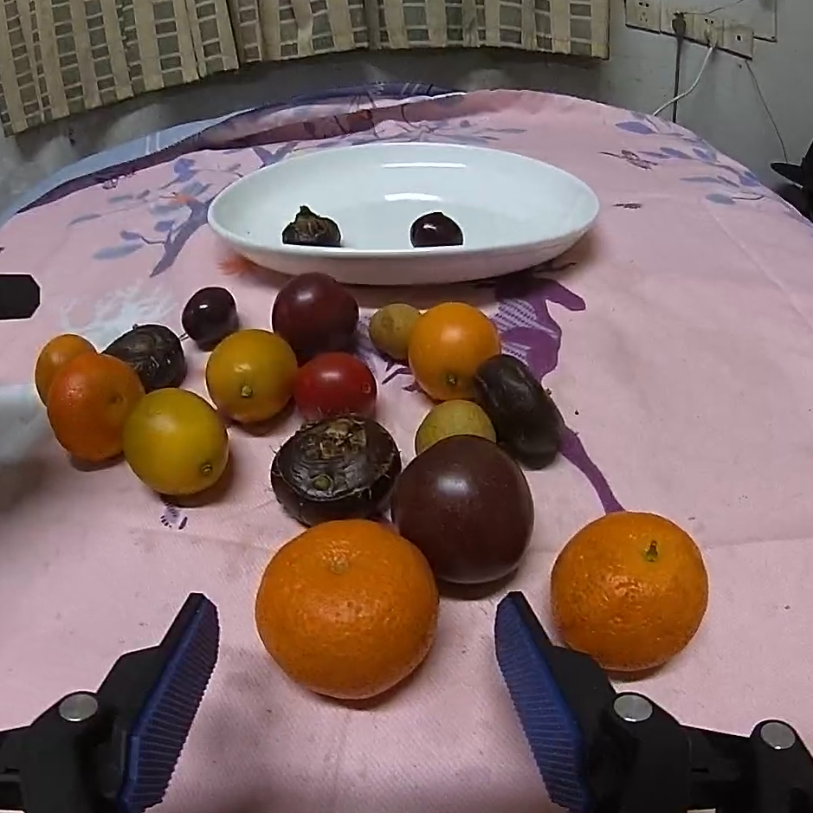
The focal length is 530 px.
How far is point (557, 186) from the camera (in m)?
0.328
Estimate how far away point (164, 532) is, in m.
0.175
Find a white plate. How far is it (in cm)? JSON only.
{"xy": [520, 210], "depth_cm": 33.5}
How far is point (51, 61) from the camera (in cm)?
79.8
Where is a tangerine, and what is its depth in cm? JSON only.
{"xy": [347, 597], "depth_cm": 11.7}
